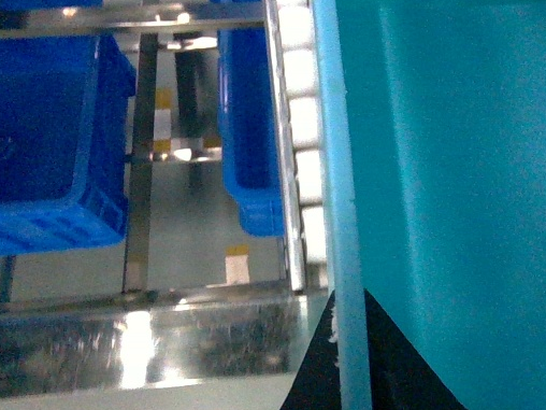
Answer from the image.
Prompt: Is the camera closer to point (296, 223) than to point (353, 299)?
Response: No.

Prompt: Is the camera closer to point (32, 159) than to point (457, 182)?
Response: No.

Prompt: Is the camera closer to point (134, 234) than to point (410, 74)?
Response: No.

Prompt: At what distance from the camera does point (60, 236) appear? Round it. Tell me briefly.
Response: Depth: 59 centimetres.

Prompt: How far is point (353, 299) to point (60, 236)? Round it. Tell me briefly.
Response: approx 59 centimetres

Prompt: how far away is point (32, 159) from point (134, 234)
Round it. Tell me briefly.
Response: Looks like 20 centimetres.

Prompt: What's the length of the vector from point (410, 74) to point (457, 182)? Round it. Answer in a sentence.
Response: My estimate is 5 centimetres.

